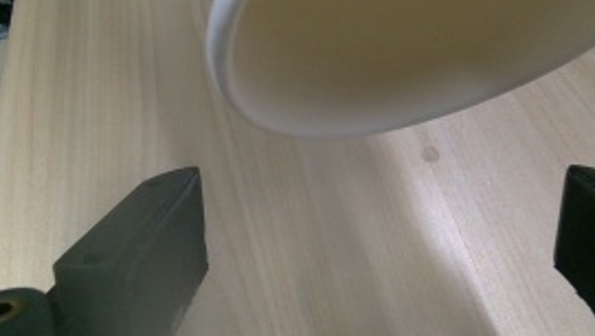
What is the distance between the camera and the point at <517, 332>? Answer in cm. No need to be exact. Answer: 12 centimeters
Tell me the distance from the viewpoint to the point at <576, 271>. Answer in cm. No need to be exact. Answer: 8 centimeters
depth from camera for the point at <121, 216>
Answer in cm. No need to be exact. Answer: 7 centimeters
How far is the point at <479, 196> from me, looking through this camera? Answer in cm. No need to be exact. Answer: 15 centimeters
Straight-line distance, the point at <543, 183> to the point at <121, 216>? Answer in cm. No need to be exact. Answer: 13 centimeters
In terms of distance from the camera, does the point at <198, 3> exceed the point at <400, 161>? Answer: yep
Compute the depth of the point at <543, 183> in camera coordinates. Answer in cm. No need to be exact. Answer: 15 centimeters
